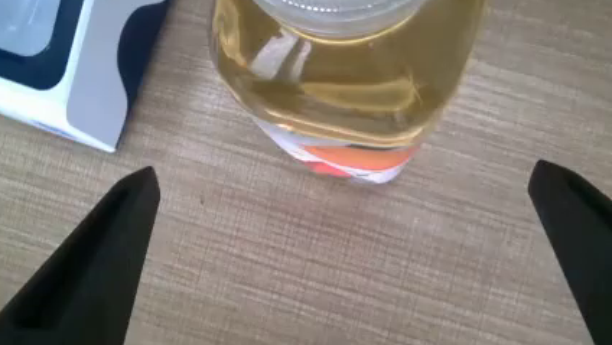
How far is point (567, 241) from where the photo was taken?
10.4 centimetres

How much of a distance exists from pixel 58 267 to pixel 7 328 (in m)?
0.015

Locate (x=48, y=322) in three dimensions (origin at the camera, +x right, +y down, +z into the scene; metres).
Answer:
(-0.042, 0.025, 0.076)

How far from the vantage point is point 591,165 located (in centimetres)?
22.2

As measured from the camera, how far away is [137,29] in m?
0.245

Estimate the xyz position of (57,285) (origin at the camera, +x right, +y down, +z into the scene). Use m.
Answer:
(-0.044, 0.020, 0.082)

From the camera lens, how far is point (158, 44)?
0.260 metres

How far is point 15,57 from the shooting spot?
0.723 feet

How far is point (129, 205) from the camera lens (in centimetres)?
10.5

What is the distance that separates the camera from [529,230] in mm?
223

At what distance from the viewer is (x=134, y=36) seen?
9.61 inches

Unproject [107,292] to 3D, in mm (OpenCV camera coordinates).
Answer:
(-38, 23, 89)

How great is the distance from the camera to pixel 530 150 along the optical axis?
8.93 inches
